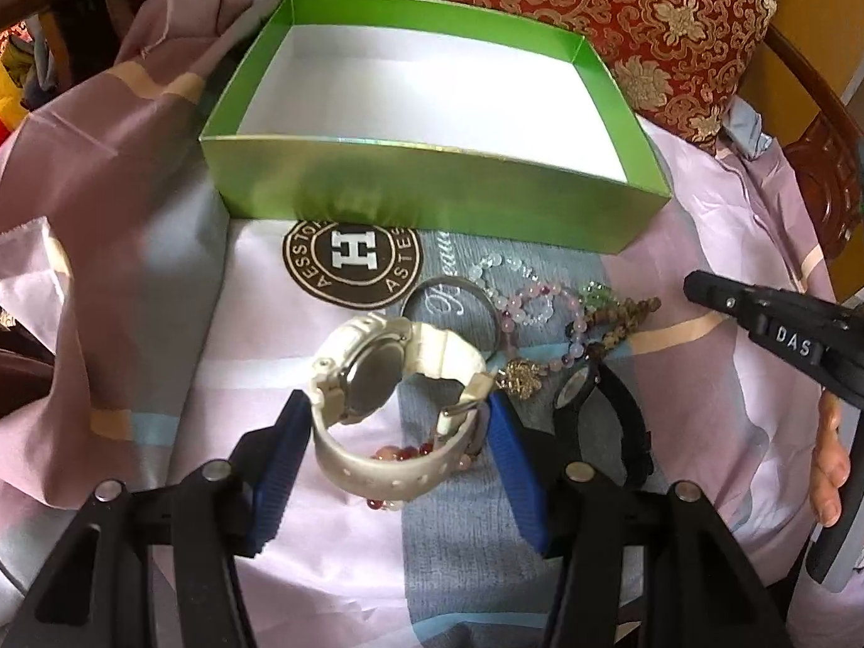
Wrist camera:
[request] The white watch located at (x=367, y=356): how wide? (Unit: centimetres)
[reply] 5.4cm.
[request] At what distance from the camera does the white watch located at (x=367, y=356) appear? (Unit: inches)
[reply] 5.0in.
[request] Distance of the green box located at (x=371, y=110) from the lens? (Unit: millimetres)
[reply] 283mm.
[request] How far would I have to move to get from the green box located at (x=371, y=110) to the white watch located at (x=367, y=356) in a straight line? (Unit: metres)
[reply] 0.231m.
